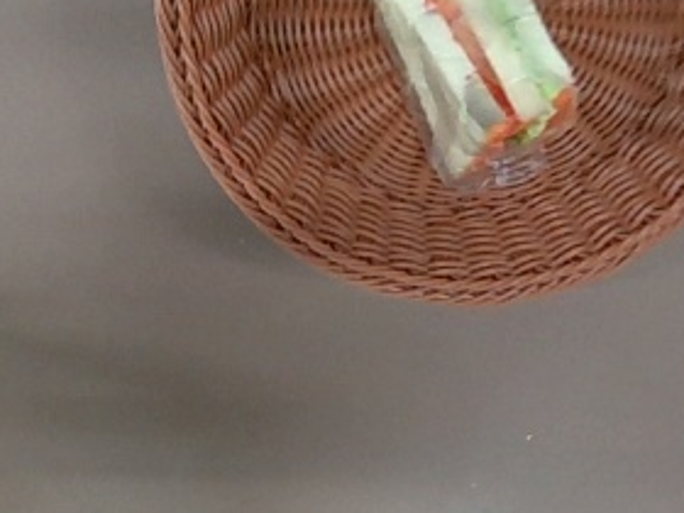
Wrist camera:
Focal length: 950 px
In terms of depth, which comes first from the camera: point [333, 448] or point [592, 37]? Point [592, 37].
Any idea how far point [333, 448] is from point [502, 370]? 12 centimetres.
How far is point [20, 328] to point [74, 450]? 9 centimetres.
What's the depth to point [98, 389]? 58 centimetres.
Find out if point [94, 445] is farther than 30 centimetres from the camera
Write 1 for yes and 0 for no. 1
depth of point [74, 450] 60 centimetres.
Tell me the distance from the viewpoint to point [502, 370]. 57 centimetres.
